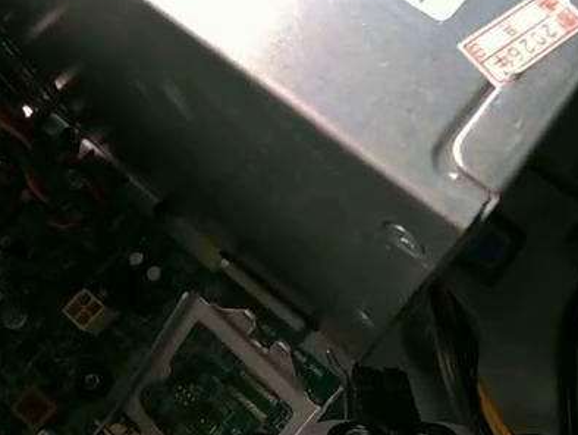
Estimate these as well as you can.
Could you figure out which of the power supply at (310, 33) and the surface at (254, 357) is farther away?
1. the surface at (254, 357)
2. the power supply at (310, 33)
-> 1.
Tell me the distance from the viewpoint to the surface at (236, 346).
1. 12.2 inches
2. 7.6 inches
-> 2.
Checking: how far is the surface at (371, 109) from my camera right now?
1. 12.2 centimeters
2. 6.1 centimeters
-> 2.
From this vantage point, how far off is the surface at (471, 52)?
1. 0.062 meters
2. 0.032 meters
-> 1.
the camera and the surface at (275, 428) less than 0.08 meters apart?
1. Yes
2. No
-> 2.
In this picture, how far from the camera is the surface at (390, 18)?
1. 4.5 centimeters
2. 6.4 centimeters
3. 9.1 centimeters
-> 2.
